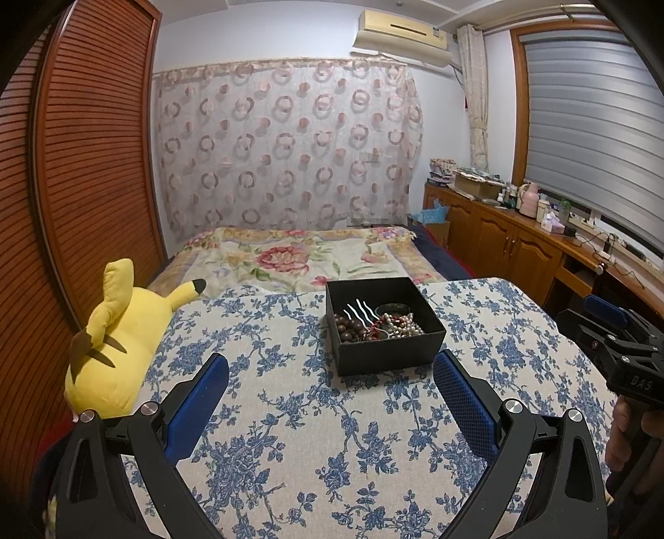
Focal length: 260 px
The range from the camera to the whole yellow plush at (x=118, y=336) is 0.420 m.
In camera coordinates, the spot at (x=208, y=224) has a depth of 1.999 m.
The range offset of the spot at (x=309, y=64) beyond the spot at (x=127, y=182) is 0.739 m.
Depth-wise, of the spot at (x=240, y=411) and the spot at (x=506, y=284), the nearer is the spot at (x=240, y=411).
